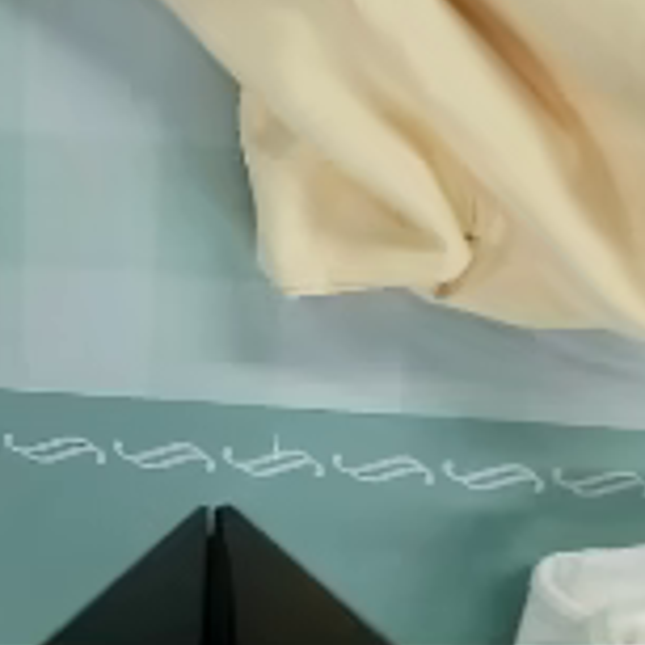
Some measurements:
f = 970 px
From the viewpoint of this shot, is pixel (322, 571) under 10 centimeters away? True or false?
false

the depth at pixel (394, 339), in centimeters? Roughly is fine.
32 centimeters

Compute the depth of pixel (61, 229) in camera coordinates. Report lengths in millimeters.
294 millimeters

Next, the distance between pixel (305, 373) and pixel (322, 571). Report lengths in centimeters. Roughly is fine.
7 centimeters

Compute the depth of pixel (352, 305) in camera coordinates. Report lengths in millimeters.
313 millimeters

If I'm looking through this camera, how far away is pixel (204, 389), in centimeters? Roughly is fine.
31 centimeters

